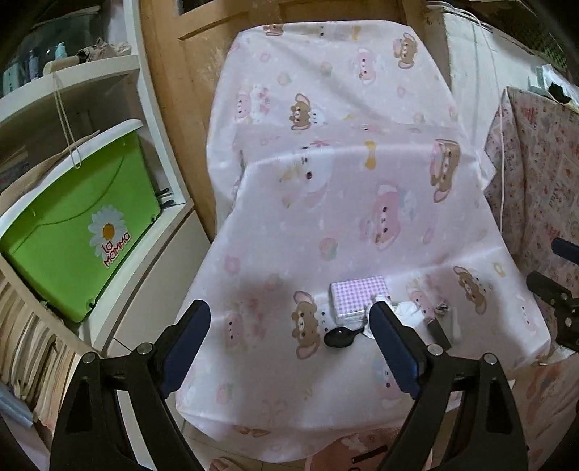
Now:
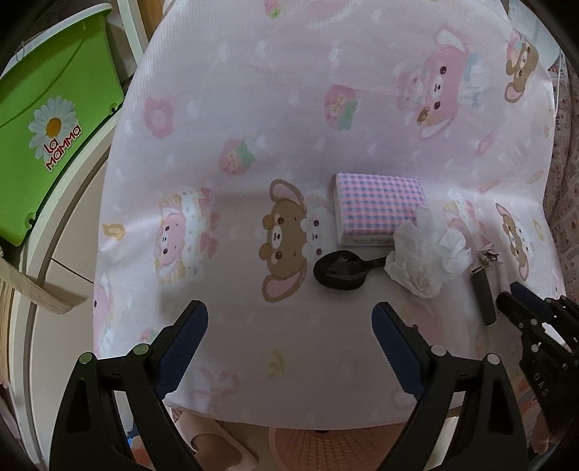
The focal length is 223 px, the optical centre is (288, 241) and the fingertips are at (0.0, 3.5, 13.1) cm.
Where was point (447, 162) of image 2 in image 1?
[403, 257]
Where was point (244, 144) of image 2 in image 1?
[278, 275]
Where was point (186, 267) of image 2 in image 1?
[247, 345]
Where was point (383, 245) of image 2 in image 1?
[362, 320]
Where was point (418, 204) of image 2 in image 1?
[380, 293]
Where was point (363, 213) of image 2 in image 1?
[348, 303]
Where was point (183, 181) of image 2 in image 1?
[241, 296]
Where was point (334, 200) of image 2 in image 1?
[331, 298]
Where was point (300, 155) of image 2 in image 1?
[309, 276]
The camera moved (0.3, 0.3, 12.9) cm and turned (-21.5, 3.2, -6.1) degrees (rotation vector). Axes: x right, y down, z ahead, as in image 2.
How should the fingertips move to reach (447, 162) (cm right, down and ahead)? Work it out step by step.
In image 1: (403, 257)
Lens distortion: too large to triangulate
Estimated depth ~ 15.6 cm
Right of the camera ~ 14.6 cm
Down from the camera ~ -7.2 cm
From the fingertips = (right, down, depth) - fingertips = (14.6, -7.2, 15.6) - (0.0, 3.5, 13.1) = (14.6, -10.7, 2.5) cm
Is that point where the fingertips would close? no
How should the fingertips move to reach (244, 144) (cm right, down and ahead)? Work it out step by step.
In image 1: (278, 275)
Lens distortion: too large to triangulate
Estimated depth ~ 14.1 cm
Right of the camera ~ -3.0 cm
Down from the camera ~ -6.7 cm
From the fingertips = (right, down, depth) - fingertips = (-3.0, -6.7, 14.1) - (0.0, 3.5, 13.1) = (-3.0, -10.2, 1.0) cm
Is that point where the fingertips would close? no
